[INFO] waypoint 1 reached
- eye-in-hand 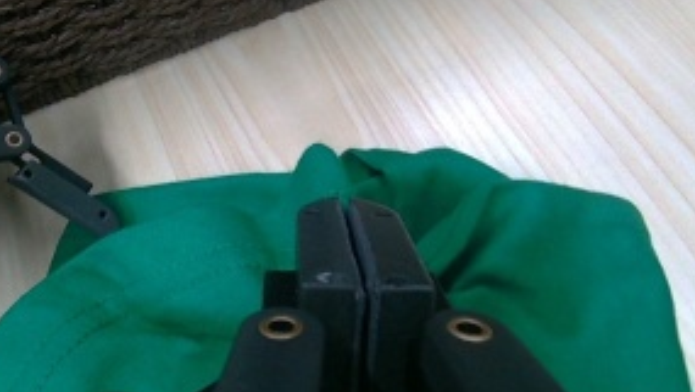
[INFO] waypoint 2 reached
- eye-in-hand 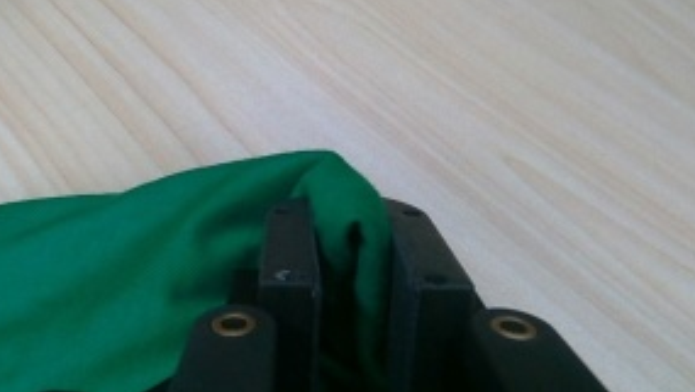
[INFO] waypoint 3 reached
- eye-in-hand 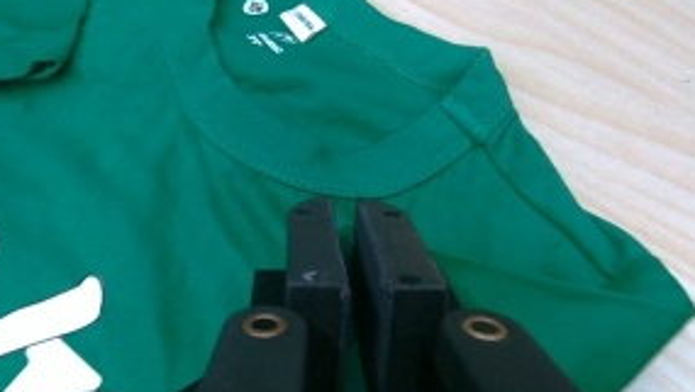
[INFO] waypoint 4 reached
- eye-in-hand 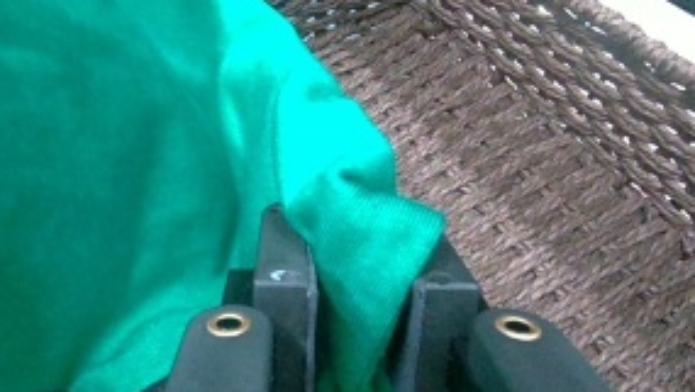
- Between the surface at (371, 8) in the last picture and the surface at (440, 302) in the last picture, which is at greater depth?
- the surface at (371, 8) in the last picture
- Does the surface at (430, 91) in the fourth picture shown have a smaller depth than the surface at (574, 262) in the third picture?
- no
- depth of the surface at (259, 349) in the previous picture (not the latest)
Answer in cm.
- approx. 6.5 centimeters
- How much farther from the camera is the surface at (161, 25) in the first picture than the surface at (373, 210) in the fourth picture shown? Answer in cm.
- 12.8 centimeters
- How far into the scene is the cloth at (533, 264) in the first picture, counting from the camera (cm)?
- approx. 17.0 centimeters
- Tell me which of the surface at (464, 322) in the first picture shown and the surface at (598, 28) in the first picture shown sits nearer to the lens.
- the surface at (464, 322) in the first picture shown
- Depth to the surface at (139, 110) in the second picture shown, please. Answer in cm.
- approx. 16.9 centimeters
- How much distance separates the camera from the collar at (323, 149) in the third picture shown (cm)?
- approx. 17.4 centimeters
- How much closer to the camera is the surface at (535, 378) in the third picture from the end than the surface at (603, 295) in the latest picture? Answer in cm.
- 16.7 centimeters
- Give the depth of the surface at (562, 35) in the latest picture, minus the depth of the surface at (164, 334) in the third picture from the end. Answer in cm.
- 12.4 centimeters
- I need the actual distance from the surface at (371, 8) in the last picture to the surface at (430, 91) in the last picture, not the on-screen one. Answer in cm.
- approx. 6.4 centimeters
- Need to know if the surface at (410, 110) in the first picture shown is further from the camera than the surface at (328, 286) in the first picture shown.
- yes
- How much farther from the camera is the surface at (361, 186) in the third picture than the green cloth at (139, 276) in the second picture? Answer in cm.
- 3.6 centimeters
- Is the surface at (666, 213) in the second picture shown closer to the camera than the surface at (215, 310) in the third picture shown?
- no
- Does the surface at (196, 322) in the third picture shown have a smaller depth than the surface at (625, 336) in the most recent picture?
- yes
